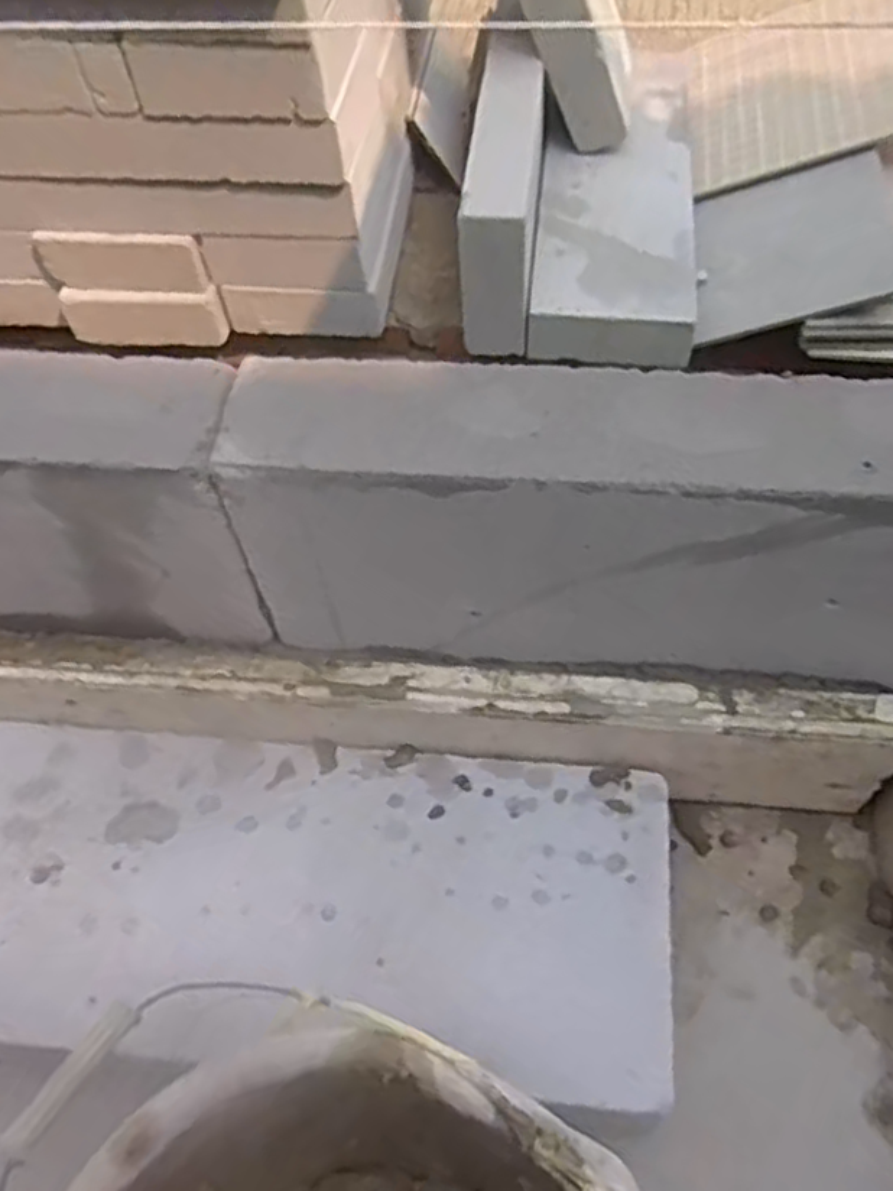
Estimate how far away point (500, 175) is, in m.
1.104
